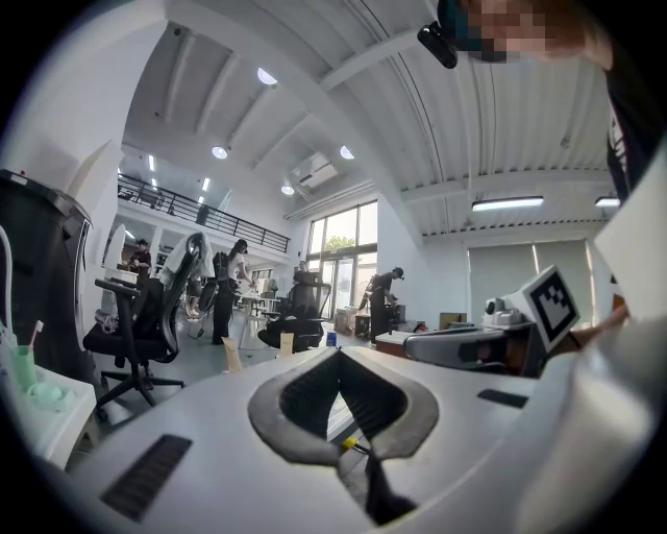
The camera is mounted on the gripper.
| which nearer the spot at x=266, y=211 vs the spot at x=439, y=276 | the spot at x=439, y=276 |
| estimated depth of the spot at x=311, y=304 | 5.7 feet |
| depth to the spot at x=437, y=280 | 11.4 feet |
| the spot at x=471, y=228 distance to camera | 9.9 feet |
| 3D dist the spot at x=311, y=304 to the spot at x=437, y=280 | 10.8 feet |
| depth of the spot at x=203, y=199 | 15.6 feet |
